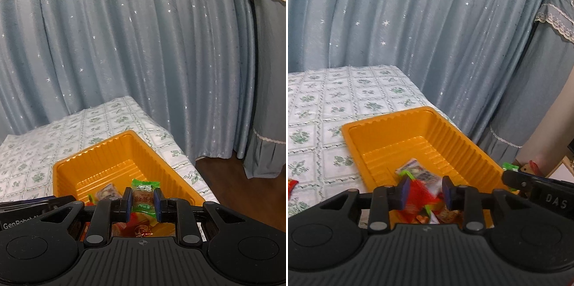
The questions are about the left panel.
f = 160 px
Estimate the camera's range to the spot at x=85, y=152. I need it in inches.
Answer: Maybe 14.6 in.
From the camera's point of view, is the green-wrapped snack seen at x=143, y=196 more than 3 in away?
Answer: Yes.
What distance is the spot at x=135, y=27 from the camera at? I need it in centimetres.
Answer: 73.4 cm or so.
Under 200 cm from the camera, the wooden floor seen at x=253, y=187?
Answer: Yes.
